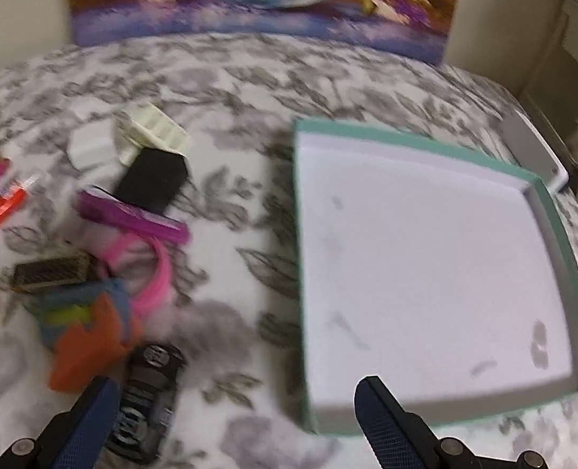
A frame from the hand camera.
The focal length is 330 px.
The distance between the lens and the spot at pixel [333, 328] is 19.8 centimeters.
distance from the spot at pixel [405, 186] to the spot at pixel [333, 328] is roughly 14.7 centimeters
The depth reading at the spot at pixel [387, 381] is 18.4 centimeters.
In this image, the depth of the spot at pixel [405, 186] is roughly 27.4 centimeters.
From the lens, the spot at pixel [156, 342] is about 16.6 centimeters away.
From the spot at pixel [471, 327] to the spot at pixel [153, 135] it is 27.4 centimeters.
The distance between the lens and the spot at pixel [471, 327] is 21.2 centimeters.
